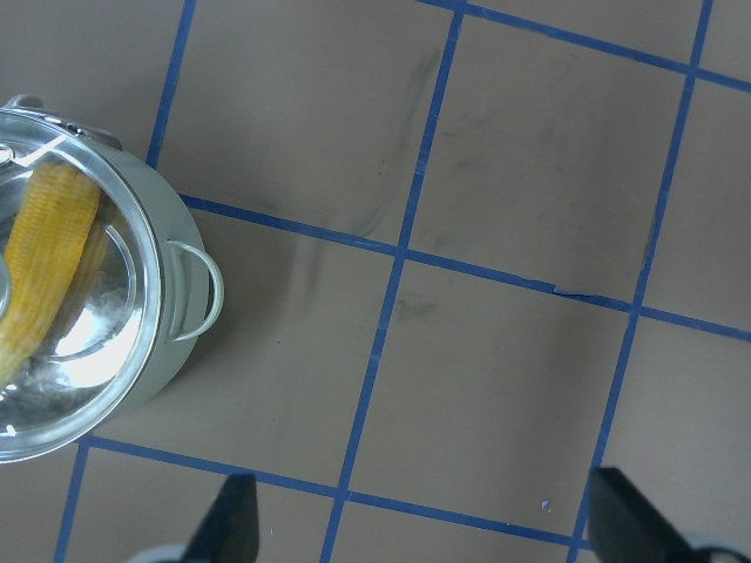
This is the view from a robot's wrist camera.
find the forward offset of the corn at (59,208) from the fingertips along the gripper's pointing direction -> 25.4 centimeters
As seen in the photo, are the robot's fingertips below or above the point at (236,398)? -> below
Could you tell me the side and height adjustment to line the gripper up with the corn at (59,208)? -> 25.1 centimeters to the left, 9.0 centimeters up
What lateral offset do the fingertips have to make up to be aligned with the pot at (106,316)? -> 22.6 centimeters to the left
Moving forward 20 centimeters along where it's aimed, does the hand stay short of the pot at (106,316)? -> yes
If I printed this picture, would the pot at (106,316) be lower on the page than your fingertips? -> no
